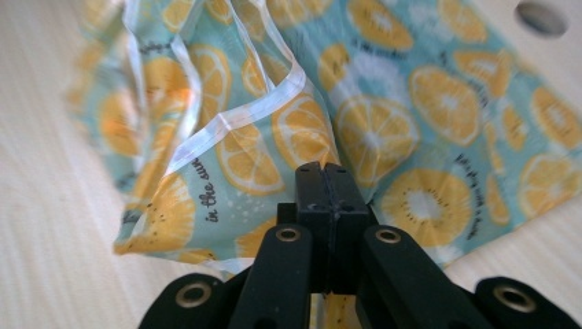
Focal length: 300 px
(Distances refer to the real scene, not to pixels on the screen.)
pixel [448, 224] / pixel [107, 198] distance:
20.9 centimetres
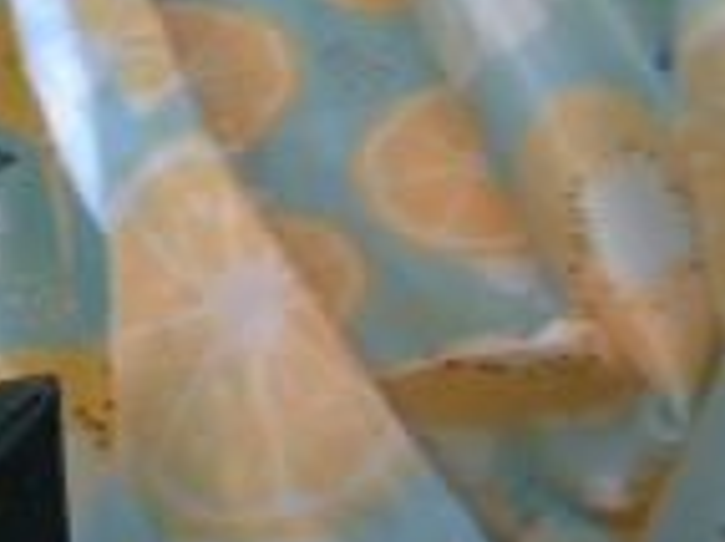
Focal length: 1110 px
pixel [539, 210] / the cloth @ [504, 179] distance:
1.1 centimetres
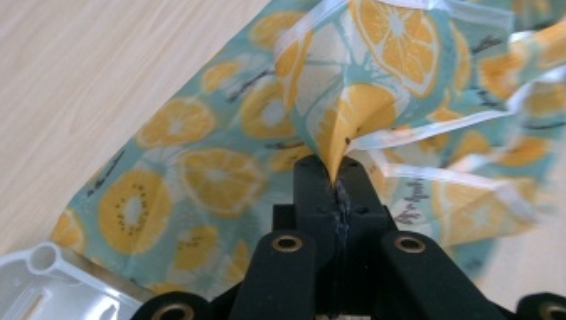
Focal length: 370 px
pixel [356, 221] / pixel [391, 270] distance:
1.6 centimetres
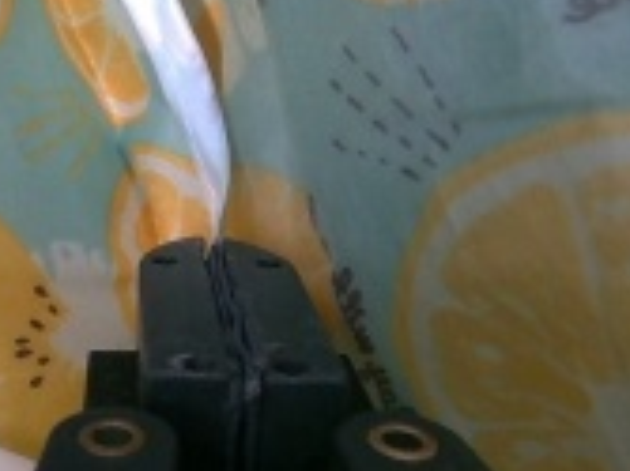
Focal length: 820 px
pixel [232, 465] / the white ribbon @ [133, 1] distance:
9.0 centimetres
